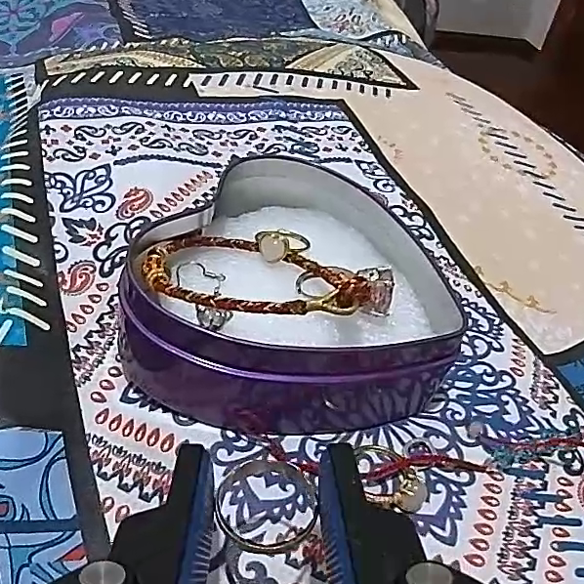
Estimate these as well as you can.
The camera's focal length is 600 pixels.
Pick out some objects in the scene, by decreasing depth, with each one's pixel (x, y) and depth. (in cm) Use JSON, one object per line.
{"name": "brown braided bracelet", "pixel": [369, 290], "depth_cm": 18.2}
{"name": "purple heart-shaped tin", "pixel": [219, 379], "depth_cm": 15.6}

